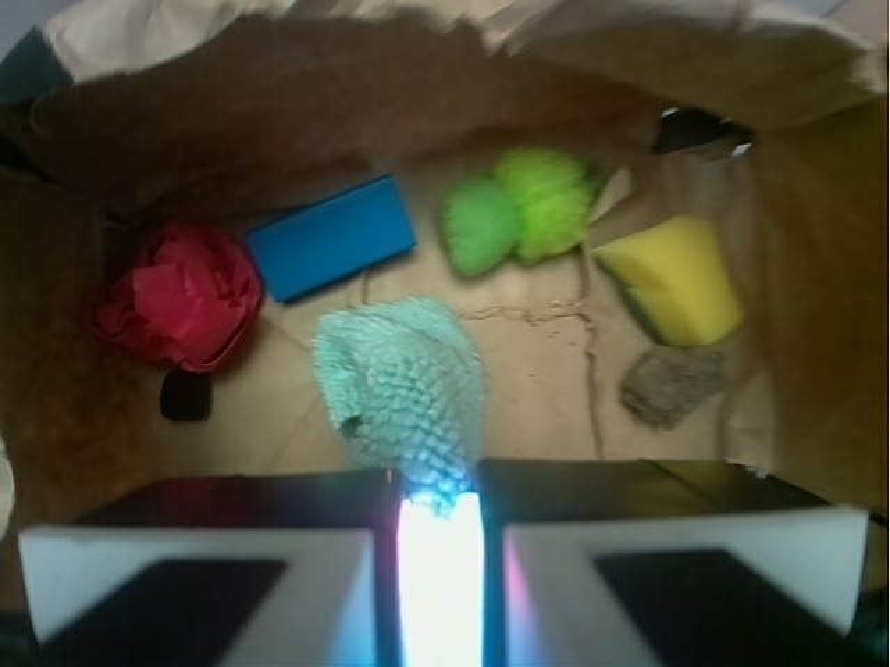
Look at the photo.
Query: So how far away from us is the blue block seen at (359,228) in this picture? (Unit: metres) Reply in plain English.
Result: The camera is separated from the blue block seen at (359,228) by 0.183 metres.
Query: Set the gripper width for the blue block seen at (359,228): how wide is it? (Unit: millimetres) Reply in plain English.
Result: The breadth of the blue block seen at (359,228) is about 29 millimetres.
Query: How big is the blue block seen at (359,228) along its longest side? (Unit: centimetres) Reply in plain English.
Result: Physically, the blue block seen at (359,228) is about 6.3 centimetres in length.
